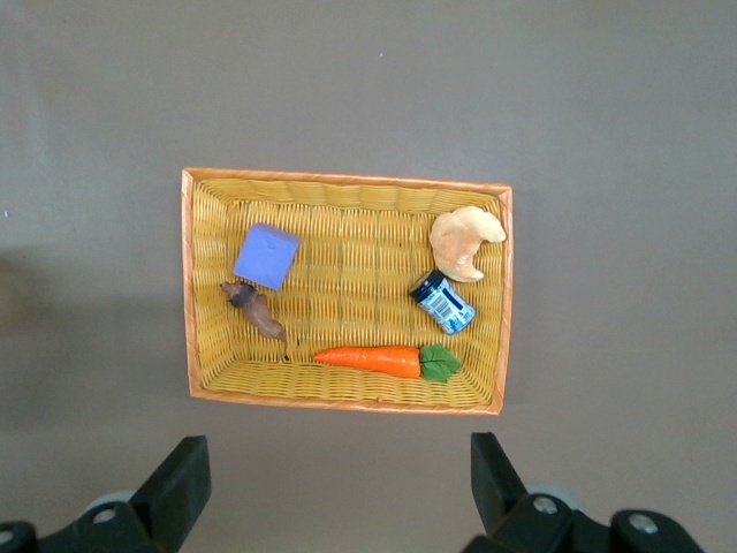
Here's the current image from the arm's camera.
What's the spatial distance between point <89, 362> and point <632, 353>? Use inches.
30 inches
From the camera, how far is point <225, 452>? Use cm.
63 centimetres
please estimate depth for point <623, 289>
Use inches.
24 inches
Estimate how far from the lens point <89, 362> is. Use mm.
616 millimetres
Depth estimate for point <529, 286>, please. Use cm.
60 centimetres
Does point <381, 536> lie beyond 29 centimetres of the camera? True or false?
true
